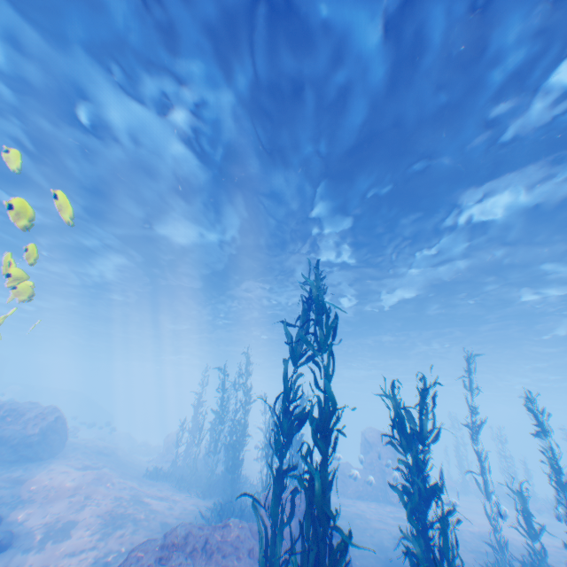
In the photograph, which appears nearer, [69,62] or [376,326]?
[69,62]

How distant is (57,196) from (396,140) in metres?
9.81

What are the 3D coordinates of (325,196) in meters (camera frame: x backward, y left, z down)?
(-12.33, -1.83, -3.79)

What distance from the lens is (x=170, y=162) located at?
11523mm

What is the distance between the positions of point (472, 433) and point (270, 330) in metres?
20.3

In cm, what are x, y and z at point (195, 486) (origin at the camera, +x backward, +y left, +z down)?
(-1667, 518, 1196)

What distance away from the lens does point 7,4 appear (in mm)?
7473

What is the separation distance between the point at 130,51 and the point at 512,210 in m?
15.1

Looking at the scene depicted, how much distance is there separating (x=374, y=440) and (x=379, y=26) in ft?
79.4

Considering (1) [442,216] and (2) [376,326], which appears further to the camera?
(2) [376,326]

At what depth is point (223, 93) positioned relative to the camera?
8.94m

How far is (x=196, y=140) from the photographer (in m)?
10.5

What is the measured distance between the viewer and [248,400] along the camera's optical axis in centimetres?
1638

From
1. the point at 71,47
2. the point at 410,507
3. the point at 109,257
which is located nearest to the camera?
the point at 410,507

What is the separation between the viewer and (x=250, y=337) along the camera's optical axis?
32219 millimetres

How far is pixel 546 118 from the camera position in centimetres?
867

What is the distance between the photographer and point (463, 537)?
13172 mm

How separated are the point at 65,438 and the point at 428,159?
24698mm

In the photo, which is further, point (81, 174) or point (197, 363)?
point (197, 363)

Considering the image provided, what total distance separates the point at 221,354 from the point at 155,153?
34.4 meters

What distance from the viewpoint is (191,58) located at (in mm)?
8148

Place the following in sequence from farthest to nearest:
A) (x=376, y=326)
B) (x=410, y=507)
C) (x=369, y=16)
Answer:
(x=376, y=326) > (x=369, y=16) > (x=410, y=507)

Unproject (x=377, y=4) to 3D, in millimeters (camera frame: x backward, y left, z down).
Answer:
(-6789, -2259, -6672)
